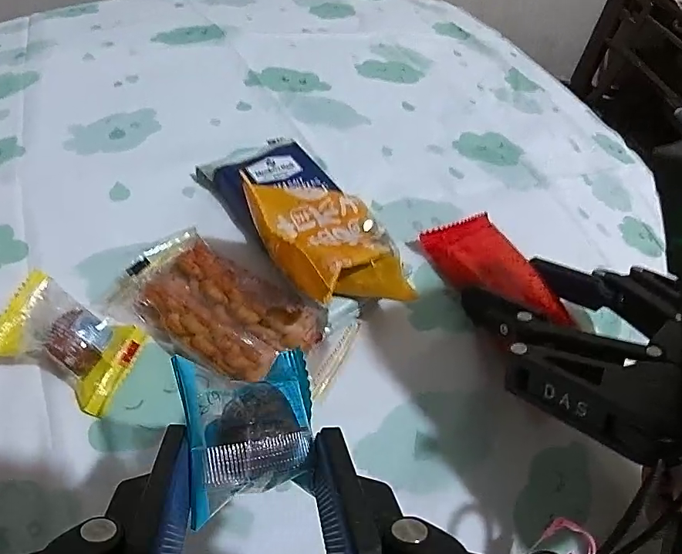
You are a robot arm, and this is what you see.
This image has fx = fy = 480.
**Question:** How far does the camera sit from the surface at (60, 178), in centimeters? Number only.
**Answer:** 24.0

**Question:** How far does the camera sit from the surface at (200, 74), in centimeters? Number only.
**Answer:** 33.9

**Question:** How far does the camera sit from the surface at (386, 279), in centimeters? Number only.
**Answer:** 20.2

